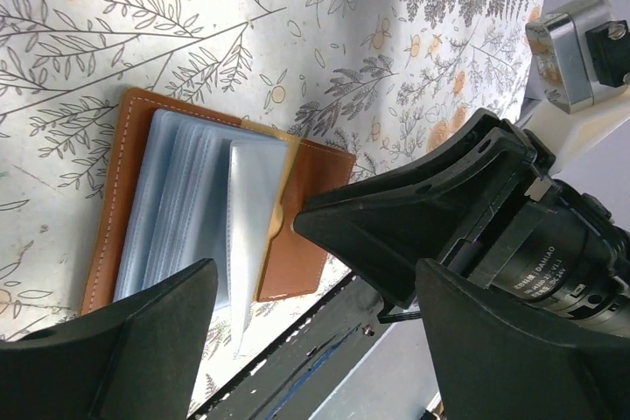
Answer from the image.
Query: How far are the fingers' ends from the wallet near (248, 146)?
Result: 0.066 m.
